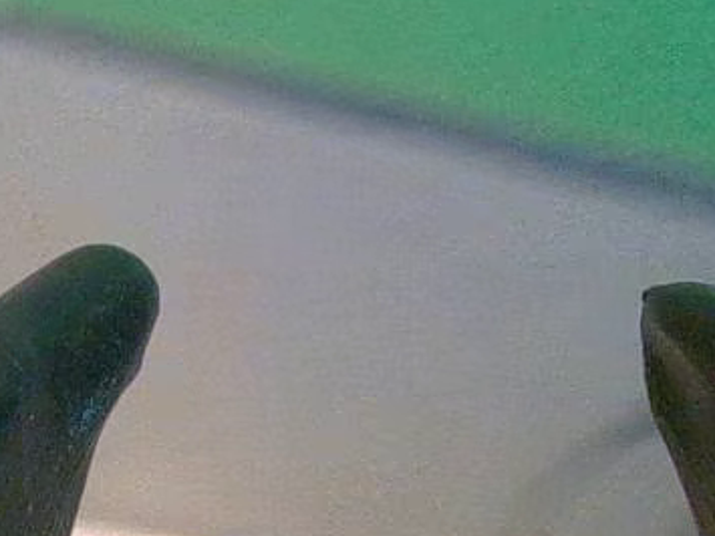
1. Let me check the distance from the spot at pixel (75,295) to the spot at pixel (238,121). Measure in inches.
9.1
2. the depth at the spot at pixel (1,359) in inches?
2.8
3. Which one is closer up, the spot at pixel (81,254) or the spot at pixel (25,75)?
spot at pixel (81,254)
4. In terms of distance from the camera, does the spot at pixel (65,393) exceed the spot at pixel (238,121)? (Y/N)
N
5. the spot at pixel (160,164) or the spot at pixel (75,295) nearer to camera
spot at pixel (75,295)
6. Estimate how far the spot at pixel (25,75) lies from the spot at pixel (1,359) in the physical scene. Measure in inches.
10.1
